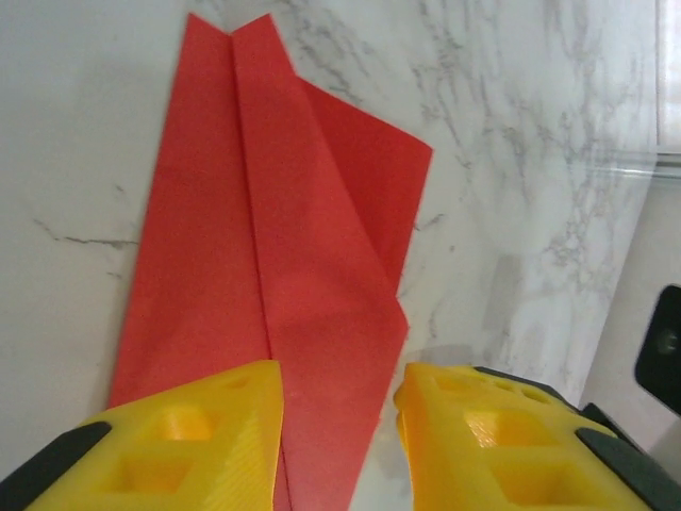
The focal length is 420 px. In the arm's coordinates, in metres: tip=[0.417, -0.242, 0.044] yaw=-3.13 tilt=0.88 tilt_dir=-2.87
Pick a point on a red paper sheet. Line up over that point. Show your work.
Red paper sheet: pixel (336, 325)
Where the gripper would land: (258, 338)
Gap right in the image ≈ 0.027 m
Gap up in the image ≈ -0.004 m
Image right, in the arm's axes = (cos(yaw), sin(yaw)) = (cos(-3.13), sin(-3.13)) = (-1.000, -0.012)
Image up, in the arm's axes = (-sin(yaw), cos(yaw)) = (0.012, -1.000)
Move = gap right × image right + gap up × image up = 0.027 × (-1.000, -0.012) + (-0.004) × (0.012, -1.000) = (-0.027, 0.004) m
Target = tip + move = (0.417, -0.242) + (-0.027, 0.004) = (0.390, -0.238) m
Distance to move = √((-0.027)² + 0.004²) = 0.027 m
Lined up before moving (within 0.02 m)? 0.027 ≥ 0.02, so no
